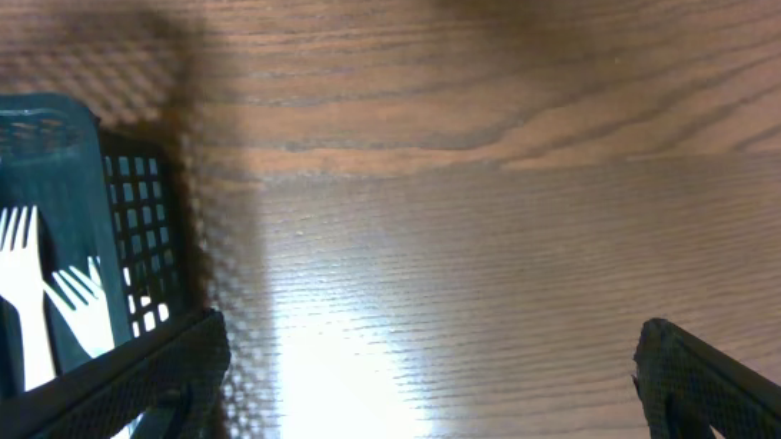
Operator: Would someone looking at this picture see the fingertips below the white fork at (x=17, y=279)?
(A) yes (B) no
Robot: (A) yes
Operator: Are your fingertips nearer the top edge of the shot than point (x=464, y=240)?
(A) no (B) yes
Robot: (A) no
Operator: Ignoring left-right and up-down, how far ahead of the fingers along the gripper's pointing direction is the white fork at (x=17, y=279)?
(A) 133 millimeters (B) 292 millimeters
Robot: (A) 133 millimeters
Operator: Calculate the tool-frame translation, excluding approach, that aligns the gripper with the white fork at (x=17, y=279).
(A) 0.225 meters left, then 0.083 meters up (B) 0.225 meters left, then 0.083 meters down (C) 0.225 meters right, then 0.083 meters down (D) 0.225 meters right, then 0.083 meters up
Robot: (B) 0.225 meters left, then 0.083 meters down
